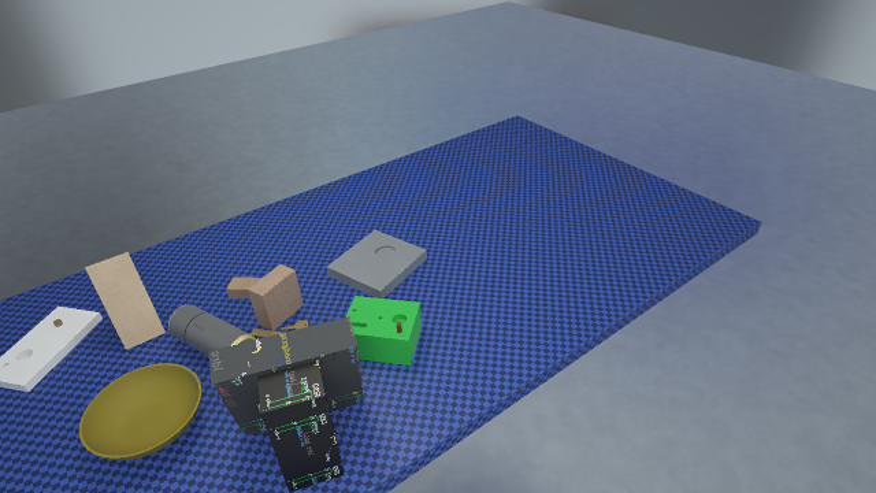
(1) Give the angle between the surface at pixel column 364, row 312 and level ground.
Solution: About 0°
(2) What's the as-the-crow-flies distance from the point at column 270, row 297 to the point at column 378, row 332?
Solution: About 179 mm
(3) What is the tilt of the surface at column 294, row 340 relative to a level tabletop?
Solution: About 17°
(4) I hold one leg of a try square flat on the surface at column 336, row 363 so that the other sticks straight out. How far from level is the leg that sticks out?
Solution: About 17°
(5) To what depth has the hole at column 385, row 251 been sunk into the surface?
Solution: About 5 mm
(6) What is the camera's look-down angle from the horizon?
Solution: About 37°
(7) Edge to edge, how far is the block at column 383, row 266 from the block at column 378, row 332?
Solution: About 50 mm
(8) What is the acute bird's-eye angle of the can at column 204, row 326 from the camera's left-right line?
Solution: About 31°
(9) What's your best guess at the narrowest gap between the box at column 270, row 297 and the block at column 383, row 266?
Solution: About 77 mm
